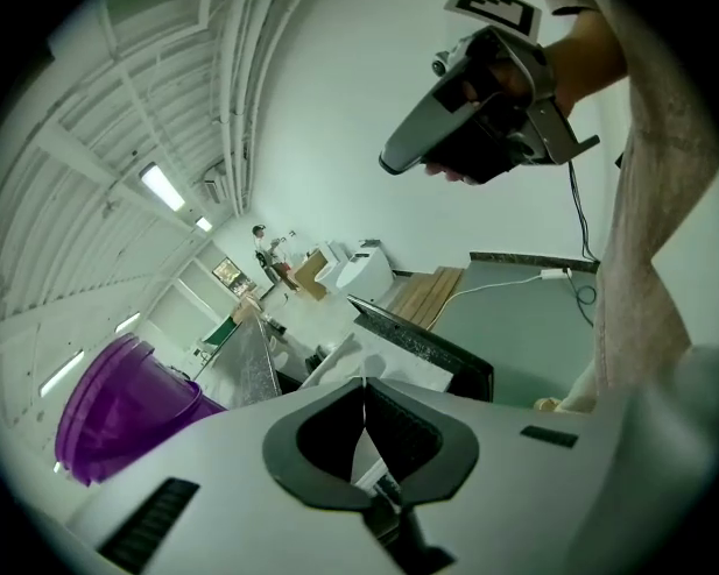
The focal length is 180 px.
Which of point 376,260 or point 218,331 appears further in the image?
point 218,331

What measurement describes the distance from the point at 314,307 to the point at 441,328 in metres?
2.295

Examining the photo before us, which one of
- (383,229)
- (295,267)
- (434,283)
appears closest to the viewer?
(434,283)

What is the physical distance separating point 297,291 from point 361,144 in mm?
3288

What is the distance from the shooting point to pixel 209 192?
7.770 ft

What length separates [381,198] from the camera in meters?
1.501

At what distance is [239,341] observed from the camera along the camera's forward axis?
0.374 metres

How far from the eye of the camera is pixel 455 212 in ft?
3.706

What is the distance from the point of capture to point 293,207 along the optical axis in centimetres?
275.2

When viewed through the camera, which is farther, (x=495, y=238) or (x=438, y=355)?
(x=495, y=238)

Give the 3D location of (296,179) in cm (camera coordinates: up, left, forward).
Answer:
(145.3, 84.0, 208.2)

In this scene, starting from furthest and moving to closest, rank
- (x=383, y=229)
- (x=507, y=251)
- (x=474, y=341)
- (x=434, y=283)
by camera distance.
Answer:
(x=383, y=229) → (x=434, y=283) → (x=507, y=251) → (x=474, y=341)

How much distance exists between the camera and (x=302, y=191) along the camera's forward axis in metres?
2.202

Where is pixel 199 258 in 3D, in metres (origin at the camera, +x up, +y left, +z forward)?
(0.827, 4.426, 3.864)

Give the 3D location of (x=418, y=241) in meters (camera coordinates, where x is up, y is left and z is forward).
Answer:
(0.438, -0.561, 1.590)

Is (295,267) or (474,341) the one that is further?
(295,267)

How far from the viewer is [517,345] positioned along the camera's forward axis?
2.155 ft

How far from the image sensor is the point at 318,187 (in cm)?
194.8

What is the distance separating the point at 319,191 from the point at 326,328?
5.793 ft

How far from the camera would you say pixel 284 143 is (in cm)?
164.2

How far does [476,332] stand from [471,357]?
960 millimetres

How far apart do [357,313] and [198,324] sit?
5099 mm

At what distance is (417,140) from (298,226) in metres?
3.470
